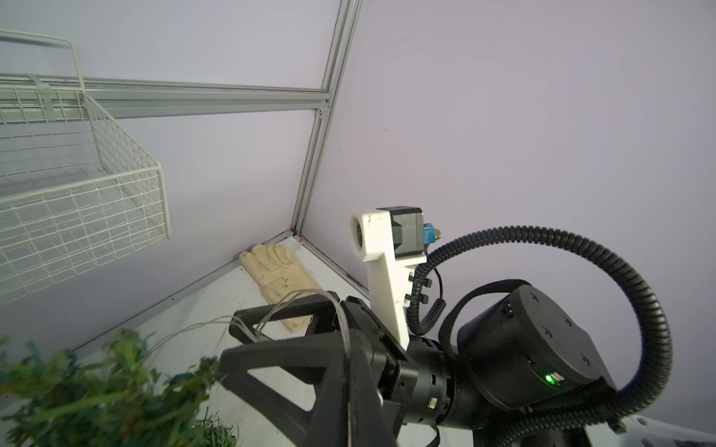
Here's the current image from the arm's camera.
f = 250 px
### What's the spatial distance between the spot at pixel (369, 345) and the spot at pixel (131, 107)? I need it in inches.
Approximately 14.4 inches

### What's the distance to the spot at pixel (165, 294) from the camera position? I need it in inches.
Approximately 20.8 inches

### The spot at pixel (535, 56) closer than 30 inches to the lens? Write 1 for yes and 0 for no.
1

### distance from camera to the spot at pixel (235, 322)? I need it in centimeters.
Approximately 17.3 centimeters

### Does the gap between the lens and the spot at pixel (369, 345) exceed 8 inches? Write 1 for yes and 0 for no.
0

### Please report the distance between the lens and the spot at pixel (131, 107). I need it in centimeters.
Approximately 29.6 centimeters

